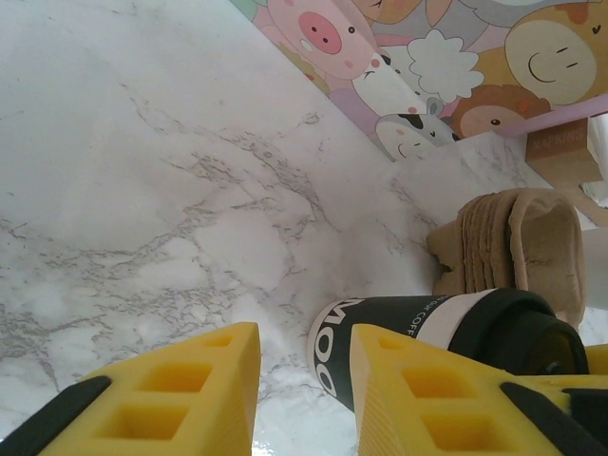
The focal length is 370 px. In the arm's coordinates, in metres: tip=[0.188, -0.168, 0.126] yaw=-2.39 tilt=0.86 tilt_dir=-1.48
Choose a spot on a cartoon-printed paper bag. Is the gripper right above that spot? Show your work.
Cartoon-printed paper bag: at (456, 57)
Going straight down, the gripper lands at: (175, 307)
Gap right in the picture ≈ 0.106 m
Gap up in the picture ≈ 0.128 m
Picture right, in the arm's axes = (cos(yaw), sin(yaw)) = (cos(-2.39), sin(-2.39)) = (-0.731, -0.683)
Picture up, in the arm's axes = (-sin(yaw), cos(yaw)) = (0.683, -0.731)
Move = gap right × picture right + gap up × picture up = 0.106 × (-0.731, -0.683) + 0.128 × (0.683, -0.731) = (0.010, -0.166) m
Goal = tip + move = (0.188, -0.168) + (0.010, -0.166) = (0.198, -0.334) m
Distance to move = √(0.010² + (-0.166)²) = 0.166 m
Lined up (within 0.02 m)? 0.166 ≥ 0.02, so no
